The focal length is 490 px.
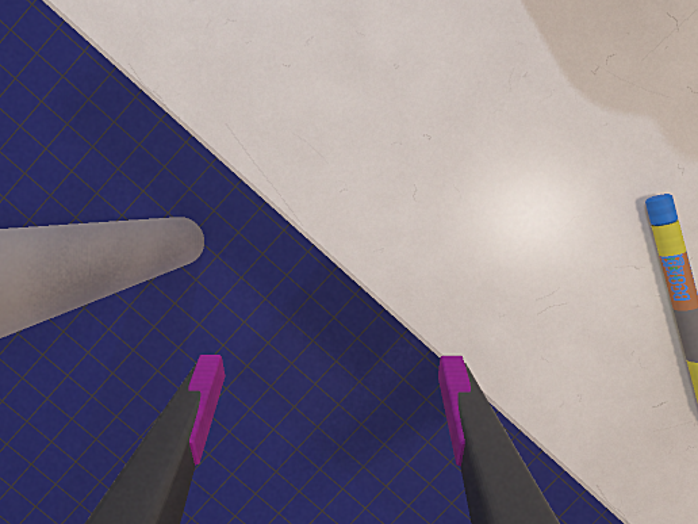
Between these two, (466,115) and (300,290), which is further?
(300,290)

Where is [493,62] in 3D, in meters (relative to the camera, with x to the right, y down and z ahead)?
(0.062, -0.085, 0.209)

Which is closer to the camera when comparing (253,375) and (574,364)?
(574,364)

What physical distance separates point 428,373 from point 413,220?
0.779 meters

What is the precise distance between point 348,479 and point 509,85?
2.986 ft

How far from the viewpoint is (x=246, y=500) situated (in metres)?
0.967

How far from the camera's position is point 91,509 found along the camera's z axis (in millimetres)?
960

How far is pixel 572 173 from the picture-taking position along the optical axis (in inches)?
8.47

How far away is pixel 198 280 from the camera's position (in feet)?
3.004

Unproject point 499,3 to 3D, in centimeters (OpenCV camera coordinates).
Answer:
(6.4, -11.0, 20.6)

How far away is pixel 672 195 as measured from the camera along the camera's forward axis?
0.217 m

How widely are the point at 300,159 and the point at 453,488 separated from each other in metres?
0.934

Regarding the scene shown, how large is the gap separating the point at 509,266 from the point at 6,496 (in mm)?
1127

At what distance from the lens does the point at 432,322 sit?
22.1 centimetres

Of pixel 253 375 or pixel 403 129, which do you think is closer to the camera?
pixel 403 129

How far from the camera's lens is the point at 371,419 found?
956 millimetres

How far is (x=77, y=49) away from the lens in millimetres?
862

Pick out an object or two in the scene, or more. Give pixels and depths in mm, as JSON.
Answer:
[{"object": "pen", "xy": [689, 313], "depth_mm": 214}]
